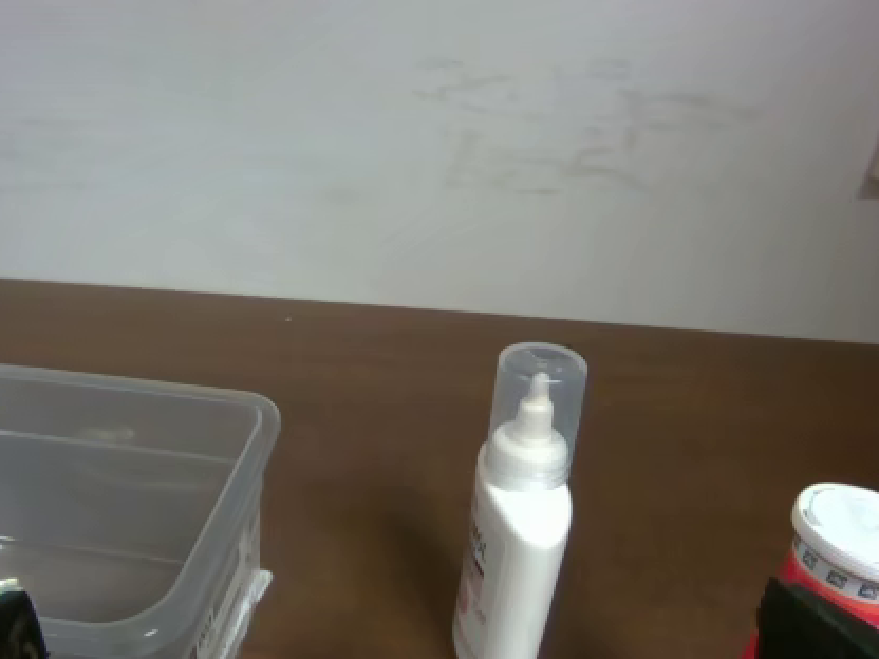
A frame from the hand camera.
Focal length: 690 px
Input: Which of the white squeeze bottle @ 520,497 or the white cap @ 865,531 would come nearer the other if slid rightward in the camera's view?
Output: the white squeeze bottle
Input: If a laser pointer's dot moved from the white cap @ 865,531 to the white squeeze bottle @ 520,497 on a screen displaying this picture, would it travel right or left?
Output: left
